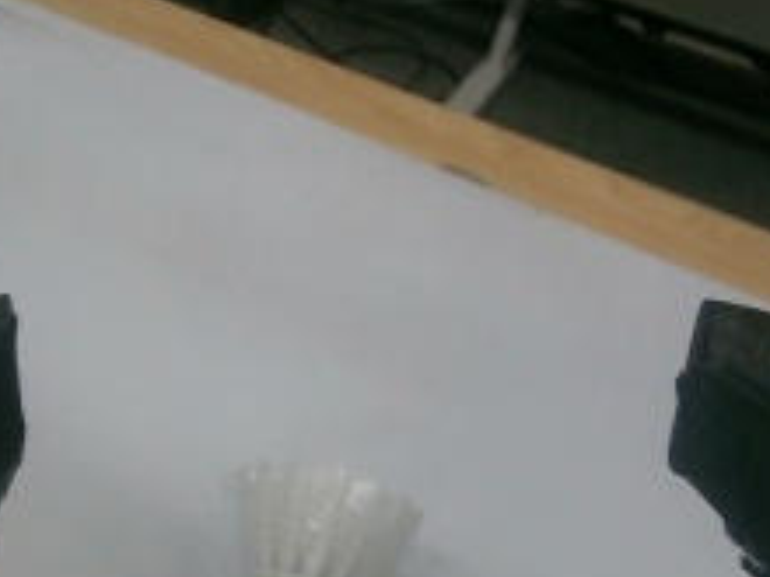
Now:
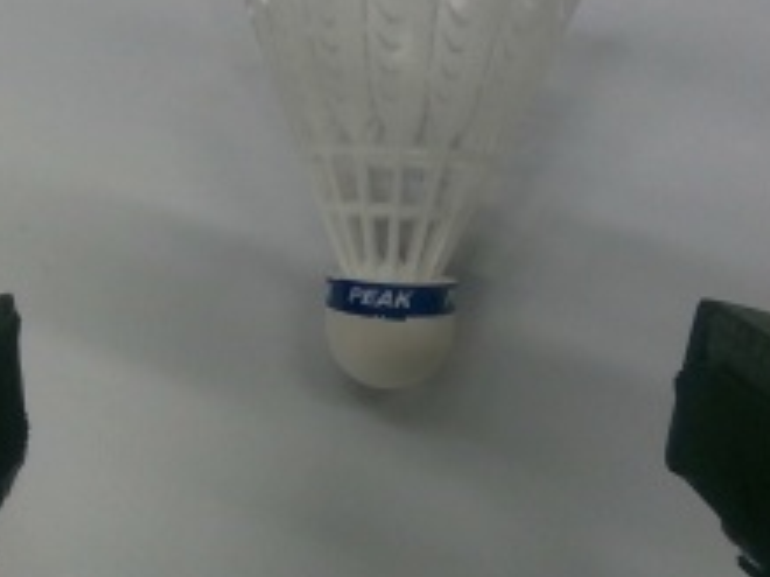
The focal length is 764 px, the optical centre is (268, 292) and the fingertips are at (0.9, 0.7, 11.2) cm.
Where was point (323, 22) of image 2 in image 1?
[283, 498]
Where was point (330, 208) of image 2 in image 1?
out of view
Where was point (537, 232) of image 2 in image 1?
out of view
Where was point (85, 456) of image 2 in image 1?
out of view
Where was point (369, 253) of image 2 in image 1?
out of view
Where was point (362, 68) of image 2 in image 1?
[298, 528]
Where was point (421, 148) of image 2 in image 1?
out of view
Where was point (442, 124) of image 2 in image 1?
[337, 571]
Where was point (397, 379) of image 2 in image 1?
out of view
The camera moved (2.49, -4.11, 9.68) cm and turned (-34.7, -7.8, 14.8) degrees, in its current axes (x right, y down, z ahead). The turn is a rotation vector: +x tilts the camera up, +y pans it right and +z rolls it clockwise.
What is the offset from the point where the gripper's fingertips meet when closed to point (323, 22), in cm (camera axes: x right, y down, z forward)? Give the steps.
Same point in image 1: (283, 498)
Lens distortion: small
With the camera's turn undone = (283, 498) rotated by (34.7, 7.8, -14.8) degrees = (384, -2)
Disparity in x = 384 − 323 = 61 px
Pixels from centre = 384 − 268 = 116 px
Depth = (focal length × move right − pixels from centre × move ahead) ÷ disparity = (764 × 2.49 − 116 × 9.68) ÷ 61 = (1902.36 − 1122.88) ÷ 61 = 779.48 ÷ 61 = 12.8 cm
Right of the camera = (x − centre x) × depth ÷ focal length = (323 − 268) × 12.8 ÷ 764 = 0.9 cm
Down from the camera = (y − centre y) × depth ÷ focal length = (22 − 292) × 12.8 ÷ 764 = -4.5 cm
From the fingertips = (right, down, depth) − fingertips = (0.9, -4.5, 12.8) − (0.9, 0.7, 11.2) = (0.0, -5.2, 1.6) cm
Is that point where the fingertips would close? no
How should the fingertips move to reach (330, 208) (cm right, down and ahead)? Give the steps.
Same point in image 1: out of view, so can't triangulate
Depth ≈ 15.0 cm
Right of the camera = (x − centre x) × depth ÷ focal length = (330 − 268) × 15.0 ÷ 764 = 1.2 cm
Down from the camera = (y − centre y) × depth ÷ focal length = (208 − 292) × 15.0 ÷ 764 = -1.6 cm
From the fingertips = (right, down, depth) − fingertips = (1.2, -1.6, 15.0) − (0.9, 0.7, 11.2) = (0.3, -2.3, 3.8) cm
Is that point where the fingertips would close? no
